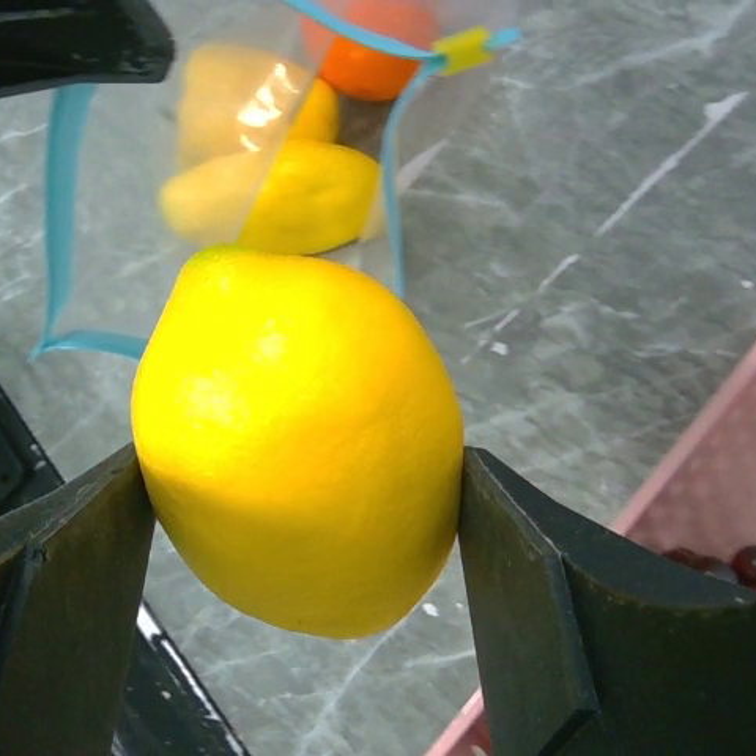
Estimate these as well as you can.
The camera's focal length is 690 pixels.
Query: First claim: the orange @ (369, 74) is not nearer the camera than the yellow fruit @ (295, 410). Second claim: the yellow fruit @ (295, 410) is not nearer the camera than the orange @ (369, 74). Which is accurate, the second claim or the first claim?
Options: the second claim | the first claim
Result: the first claim
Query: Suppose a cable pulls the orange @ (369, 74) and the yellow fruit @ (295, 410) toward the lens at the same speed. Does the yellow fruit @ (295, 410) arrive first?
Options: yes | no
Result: yes
